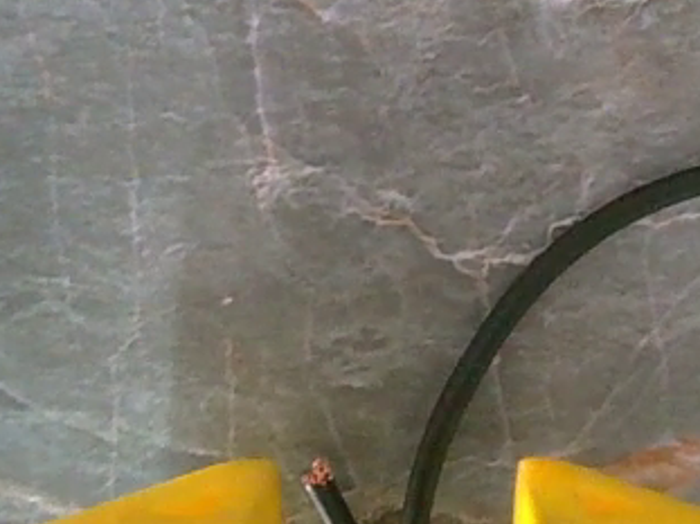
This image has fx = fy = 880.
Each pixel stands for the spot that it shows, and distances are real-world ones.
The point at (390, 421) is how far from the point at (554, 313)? 2 centimeters
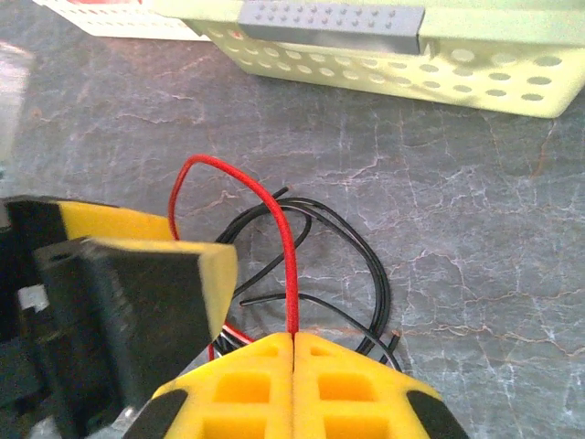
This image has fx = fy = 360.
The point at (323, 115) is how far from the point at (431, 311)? 13 centimeters
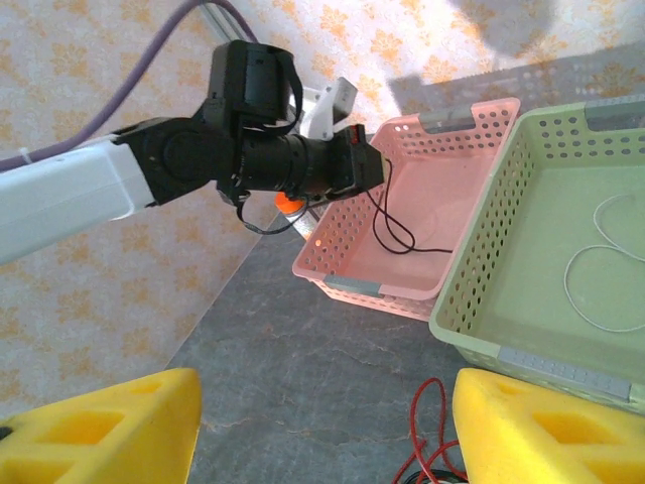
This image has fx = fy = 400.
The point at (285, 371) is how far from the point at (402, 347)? 16 centimeters
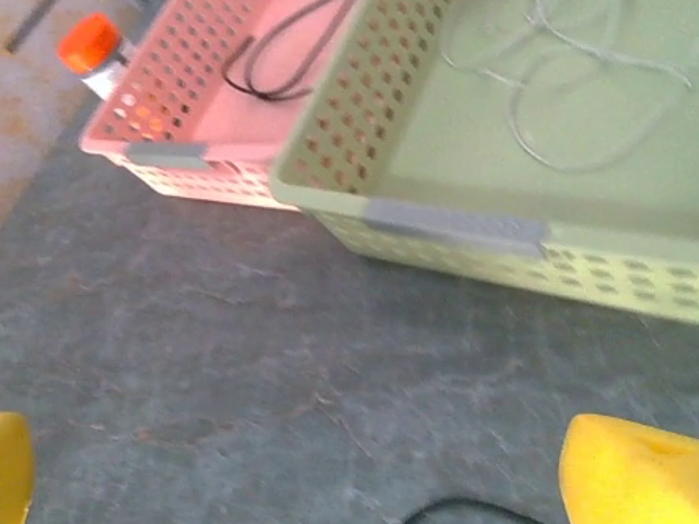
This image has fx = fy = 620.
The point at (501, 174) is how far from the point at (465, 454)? 15 centimeters
